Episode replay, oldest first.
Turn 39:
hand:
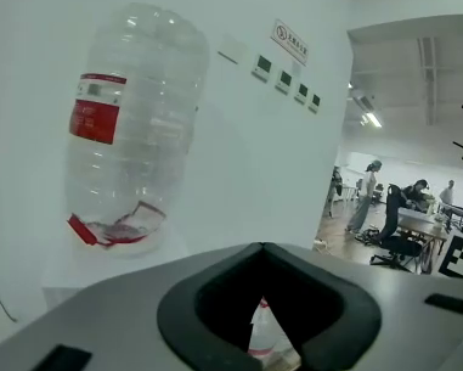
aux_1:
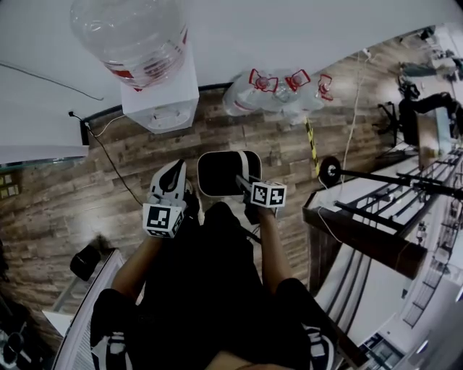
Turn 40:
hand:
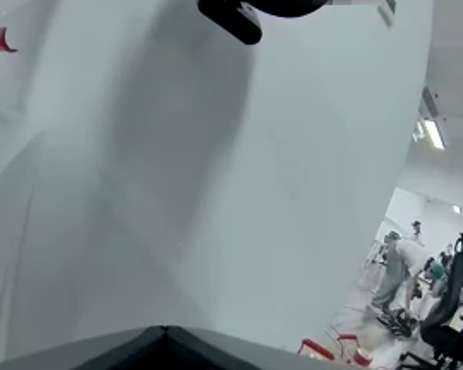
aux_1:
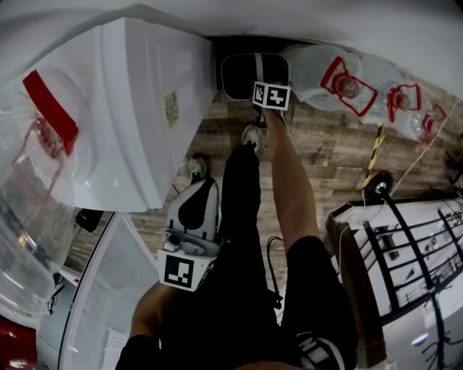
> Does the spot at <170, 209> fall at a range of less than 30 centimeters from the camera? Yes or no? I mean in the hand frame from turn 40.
No
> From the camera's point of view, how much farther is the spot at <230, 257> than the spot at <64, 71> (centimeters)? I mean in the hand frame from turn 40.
23.9 centimeters, approximately.
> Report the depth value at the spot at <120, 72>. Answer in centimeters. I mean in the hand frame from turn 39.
Its depth is about 23.0 centimeters.
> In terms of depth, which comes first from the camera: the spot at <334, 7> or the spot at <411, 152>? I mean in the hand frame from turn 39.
It looks like the spot at <334, 7> is nearer.
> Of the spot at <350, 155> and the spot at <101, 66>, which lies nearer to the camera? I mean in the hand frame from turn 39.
The spot at <101, 66> is nearer.
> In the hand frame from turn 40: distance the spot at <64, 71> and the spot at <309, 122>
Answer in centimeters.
About 44.0 centimeters apart.
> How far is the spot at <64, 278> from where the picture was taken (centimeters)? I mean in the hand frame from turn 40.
About 30.7 centimeters from the camera.
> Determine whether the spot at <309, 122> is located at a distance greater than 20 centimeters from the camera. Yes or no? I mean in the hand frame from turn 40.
Yes
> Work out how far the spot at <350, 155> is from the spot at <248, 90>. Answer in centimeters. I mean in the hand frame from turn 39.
I'd say 498.8 centimeters.
